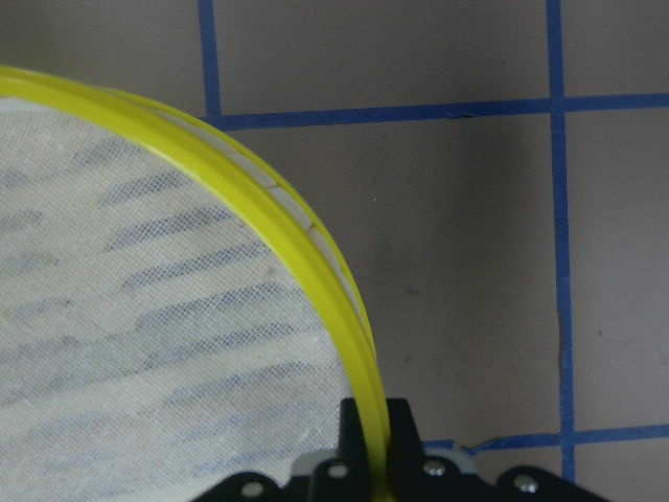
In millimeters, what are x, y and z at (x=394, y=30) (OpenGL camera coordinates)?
(36, 147, -326)

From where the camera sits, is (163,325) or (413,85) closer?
(163,325)

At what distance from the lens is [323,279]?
129 millimetres

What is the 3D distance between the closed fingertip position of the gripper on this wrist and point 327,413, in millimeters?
17

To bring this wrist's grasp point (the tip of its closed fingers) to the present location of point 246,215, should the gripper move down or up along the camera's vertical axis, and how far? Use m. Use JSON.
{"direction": "up", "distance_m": 0.068}

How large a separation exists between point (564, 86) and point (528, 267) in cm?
12.7

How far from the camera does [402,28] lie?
32.6 centimetres

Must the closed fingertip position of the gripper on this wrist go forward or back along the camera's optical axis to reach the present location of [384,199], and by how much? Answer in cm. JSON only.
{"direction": "forward", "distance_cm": 17.5}

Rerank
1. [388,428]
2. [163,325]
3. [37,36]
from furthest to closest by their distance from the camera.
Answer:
1. [37,36]
2. [163,325]
3. [388,428]

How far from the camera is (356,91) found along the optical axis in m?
0.329

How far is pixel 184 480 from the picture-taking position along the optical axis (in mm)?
178

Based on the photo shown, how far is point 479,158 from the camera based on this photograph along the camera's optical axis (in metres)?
0.333

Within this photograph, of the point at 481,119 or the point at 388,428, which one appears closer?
the point at 388,428

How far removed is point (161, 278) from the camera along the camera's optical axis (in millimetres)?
170

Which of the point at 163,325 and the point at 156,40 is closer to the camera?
the point at 163,325

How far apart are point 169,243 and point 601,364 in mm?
315

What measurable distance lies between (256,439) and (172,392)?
0.114 feet

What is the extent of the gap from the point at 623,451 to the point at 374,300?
0.702ft

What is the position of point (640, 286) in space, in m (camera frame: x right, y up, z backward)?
(0.212, -0.027, -0.341)

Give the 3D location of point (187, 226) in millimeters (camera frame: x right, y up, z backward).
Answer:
(-52, 7, -164)

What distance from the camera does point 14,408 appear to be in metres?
0.176

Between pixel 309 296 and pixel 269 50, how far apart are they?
24.8 centimetres

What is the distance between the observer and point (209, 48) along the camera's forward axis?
324 mm

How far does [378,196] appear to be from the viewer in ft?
1.096

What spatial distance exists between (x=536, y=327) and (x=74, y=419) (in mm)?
289

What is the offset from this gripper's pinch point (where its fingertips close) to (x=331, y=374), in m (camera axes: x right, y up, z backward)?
(-0.014, 0.017, -0.003)

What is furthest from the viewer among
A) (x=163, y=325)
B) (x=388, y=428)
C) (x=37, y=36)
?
(x=37, y=36)
